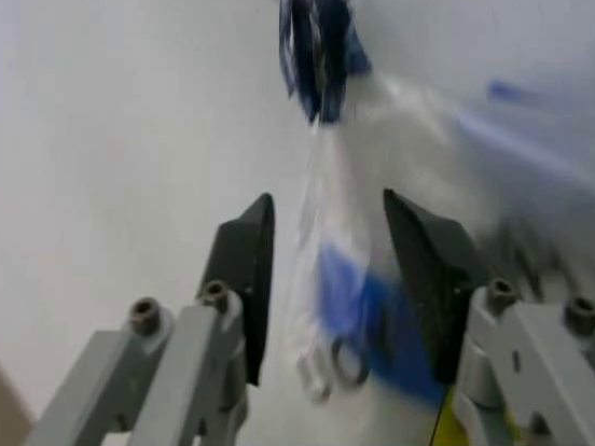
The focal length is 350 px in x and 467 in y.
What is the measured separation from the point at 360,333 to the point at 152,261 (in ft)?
0.840

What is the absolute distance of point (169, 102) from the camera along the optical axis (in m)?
0.316

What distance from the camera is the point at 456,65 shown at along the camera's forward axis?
8.48 inches

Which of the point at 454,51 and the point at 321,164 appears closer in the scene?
the point at 454,51

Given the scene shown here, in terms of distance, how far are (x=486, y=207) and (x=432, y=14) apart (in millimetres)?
94

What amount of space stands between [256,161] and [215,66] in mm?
67

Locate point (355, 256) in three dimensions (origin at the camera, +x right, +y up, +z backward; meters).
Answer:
(0.040, -0.018, -0.248)

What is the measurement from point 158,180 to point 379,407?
0.258 m

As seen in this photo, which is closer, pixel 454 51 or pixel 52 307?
pixel 454 51

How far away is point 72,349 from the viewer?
54.1 centimetres

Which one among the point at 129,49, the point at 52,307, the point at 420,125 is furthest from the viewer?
the point at 52,307

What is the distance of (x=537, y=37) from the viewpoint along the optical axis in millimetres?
196

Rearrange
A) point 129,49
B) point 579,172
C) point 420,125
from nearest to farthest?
point 579,172 < point 420,125 < point 129,49

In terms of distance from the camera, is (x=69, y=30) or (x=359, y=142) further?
(x=69, y=30)

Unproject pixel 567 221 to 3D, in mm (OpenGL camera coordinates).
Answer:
(143, 1, -186)

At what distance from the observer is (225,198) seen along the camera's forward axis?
321mm

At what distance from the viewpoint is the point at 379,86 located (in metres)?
0.234

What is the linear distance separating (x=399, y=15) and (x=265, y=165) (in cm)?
13.2

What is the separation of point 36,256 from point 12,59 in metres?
0.215

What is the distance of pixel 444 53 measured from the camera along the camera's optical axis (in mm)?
216

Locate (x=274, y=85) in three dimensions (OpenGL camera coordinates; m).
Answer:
(-0.018, 0.079, -0.268)

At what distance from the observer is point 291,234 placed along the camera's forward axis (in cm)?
30.2

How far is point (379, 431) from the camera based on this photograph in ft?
0.863
